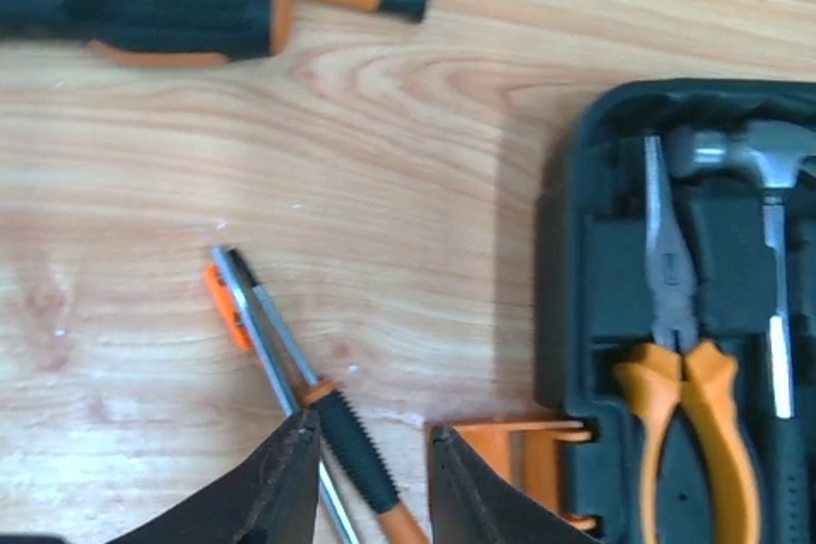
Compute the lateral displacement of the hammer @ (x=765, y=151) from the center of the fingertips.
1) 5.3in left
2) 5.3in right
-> 2
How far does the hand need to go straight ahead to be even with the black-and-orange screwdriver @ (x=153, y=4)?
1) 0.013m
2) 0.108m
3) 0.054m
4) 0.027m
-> 2
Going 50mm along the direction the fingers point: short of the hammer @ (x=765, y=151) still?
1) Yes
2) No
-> 1
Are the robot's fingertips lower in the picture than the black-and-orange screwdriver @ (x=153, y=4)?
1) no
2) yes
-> 2
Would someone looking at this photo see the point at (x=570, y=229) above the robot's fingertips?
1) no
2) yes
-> 2
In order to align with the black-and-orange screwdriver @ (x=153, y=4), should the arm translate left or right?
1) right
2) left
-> 2
